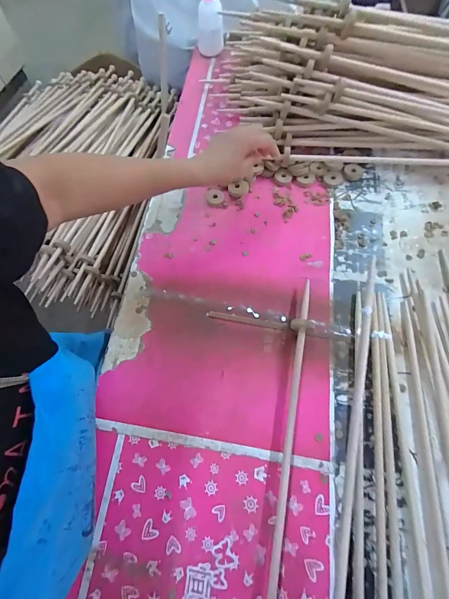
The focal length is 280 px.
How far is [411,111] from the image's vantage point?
51.7 centimetres

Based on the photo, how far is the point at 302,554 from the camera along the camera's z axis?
0.363 metres

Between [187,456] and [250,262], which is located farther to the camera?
[250,262]

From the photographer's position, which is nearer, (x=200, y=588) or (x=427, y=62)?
(x=200, y=588)

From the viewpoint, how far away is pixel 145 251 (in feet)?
1.662

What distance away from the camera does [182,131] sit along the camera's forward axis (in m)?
0.640

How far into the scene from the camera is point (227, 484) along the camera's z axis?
386 millimetres

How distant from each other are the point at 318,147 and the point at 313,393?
1.502ft

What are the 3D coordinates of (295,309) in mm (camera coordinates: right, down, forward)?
(114, 16, 474)

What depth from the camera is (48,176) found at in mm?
308

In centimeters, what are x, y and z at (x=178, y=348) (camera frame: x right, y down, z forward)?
(-7.8, 7.8, 45.0)

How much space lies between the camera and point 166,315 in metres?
0.466

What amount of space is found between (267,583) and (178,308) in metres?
0.373

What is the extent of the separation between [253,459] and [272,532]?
0.272ft

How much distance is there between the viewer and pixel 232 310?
47.1 cm

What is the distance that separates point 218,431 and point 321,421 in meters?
0.149

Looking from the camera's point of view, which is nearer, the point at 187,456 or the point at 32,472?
the point at 32,472

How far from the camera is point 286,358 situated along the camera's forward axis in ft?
1.473

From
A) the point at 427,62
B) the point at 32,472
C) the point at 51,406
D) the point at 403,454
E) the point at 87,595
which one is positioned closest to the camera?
the point at 32,472

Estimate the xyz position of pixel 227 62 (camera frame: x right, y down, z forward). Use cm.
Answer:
(0.4, -57.1, 66.7)

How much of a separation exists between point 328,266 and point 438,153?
1.034ft

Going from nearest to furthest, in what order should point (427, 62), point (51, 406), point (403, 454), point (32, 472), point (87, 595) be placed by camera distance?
1. point (32, 472)
2. point (51, 406)
3. point (87, 595)
4. point (403, 454)
5. point (427, 62)

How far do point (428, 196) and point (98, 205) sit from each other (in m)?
0.590
